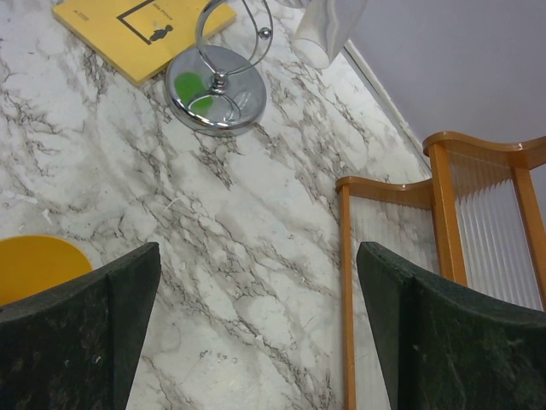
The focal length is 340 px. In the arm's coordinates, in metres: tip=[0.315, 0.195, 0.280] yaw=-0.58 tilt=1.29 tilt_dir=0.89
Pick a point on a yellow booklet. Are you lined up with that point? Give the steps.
Yellow booklet: at (137, 34)
Going straight down, the gripper lands at: (190, 309)
Error right in the image: about -0.105 m
Error up in the image: about 0.364 m
Image right, in the arm's axes = (cos(yaw), sin(yaw)) = (cos(-0.58), sin(-0.58)) = (0.836, -0.548)
Image up, in the arm's axes = (-sin(yaw), cos(yaw)) = (0.548, 0.836)
Move = error right * image right + error up * image up = -0.105 * (0.836, -0.548) + 0.364 * (0.548, 0.836) = (0.112, 0.362) m
Target = tip + move = (0.315, 0.195) + (0.112, 0.362) = (0.427, 0.557) m
Distance to move = sqrt(0.112^2 + 0.362^2) = 0.379 m
Lined up (within 0.02 m)? 0.379 >= 0.02, so no
